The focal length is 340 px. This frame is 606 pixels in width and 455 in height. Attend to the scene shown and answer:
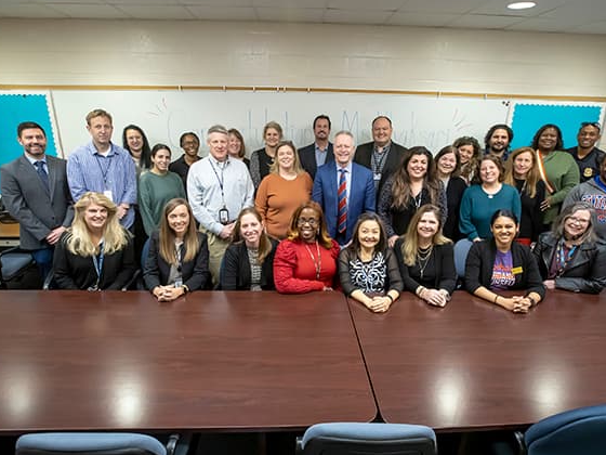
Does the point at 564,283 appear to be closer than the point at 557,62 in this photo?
Yes

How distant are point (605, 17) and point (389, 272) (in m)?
3.23

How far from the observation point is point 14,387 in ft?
4.46

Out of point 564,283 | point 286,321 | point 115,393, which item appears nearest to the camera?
point 115,393

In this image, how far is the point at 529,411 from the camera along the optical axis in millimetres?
1258

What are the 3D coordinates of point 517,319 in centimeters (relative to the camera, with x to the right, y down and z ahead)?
(118, 50, 185)

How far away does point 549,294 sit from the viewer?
2139 millimetres

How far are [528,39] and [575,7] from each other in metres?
0.89

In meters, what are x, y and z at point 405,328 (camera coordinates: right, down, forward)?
(0.53, 0.52, 1.75)

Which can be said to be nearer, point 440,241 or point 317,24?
point 440,241

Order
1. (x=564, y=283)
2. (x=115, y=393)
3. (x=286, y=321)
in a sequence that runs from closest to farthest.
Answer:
(x=115, y=393) < (x=286, y=321) < (x=564, y=283)

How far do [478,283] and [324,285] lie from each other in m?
1.00

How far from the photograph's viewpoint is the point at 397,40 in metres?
3.65

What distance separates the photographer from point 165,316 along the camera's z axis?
1863 mm

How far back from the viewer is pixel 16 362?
150cm

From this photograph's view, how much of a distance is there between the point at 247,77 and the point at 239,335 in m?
3.00

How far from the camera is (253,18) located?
348 cm

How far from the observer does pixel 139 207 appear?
327 centimetres

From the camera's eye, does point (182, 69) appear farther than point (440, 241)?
Yes

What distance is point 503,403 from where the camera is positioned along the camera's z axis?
1284mm

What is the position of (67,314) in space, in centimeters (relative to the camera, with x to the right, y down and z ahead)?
(-126, 47, 187)

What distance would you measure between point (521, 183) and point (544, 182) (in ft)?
0.75

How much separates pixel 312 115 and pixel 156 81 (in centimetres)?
173
